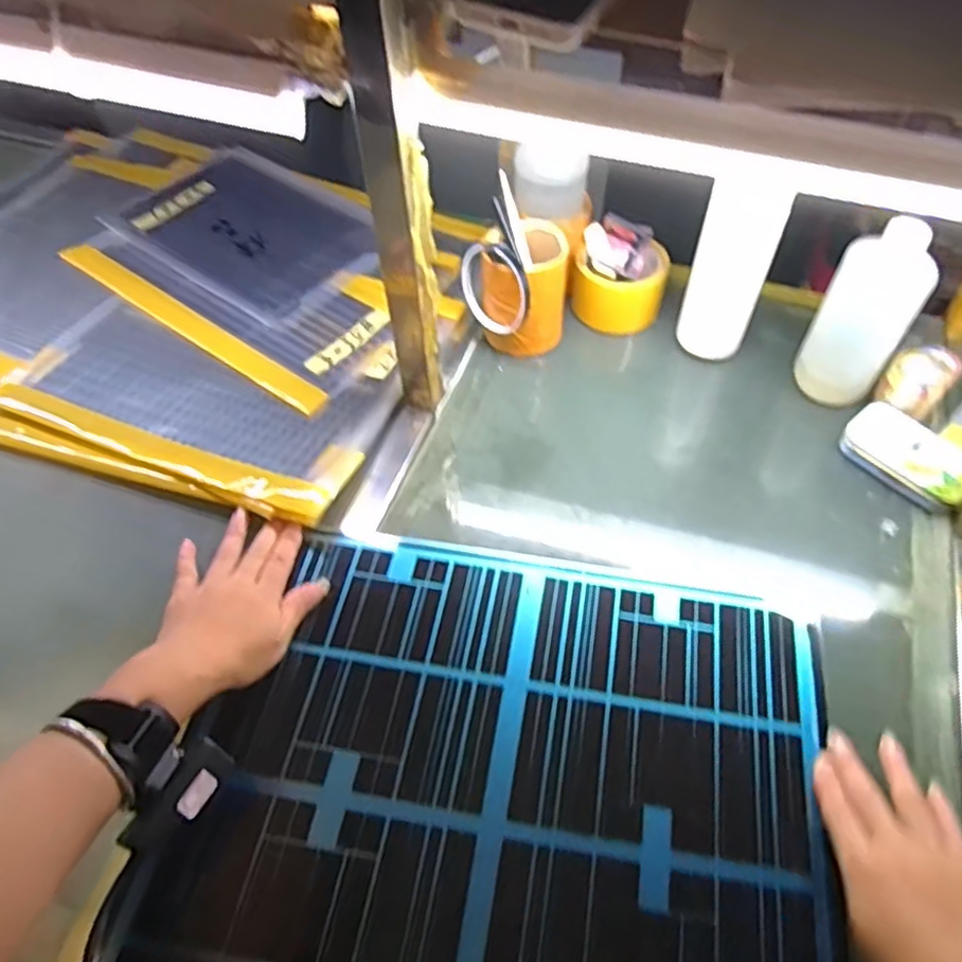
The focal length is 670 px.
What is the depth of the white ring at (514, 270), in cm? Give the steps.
Edge pixels: (497, 243), (498, 336)
Physical span ≈ 9.0 cm
Apparent span = √((498 - 497)² + (336 - 243)²) = 93 px
Distance = focal length × physical span / apparent span = 670 × 9.0 / 93 = 64.8 cm
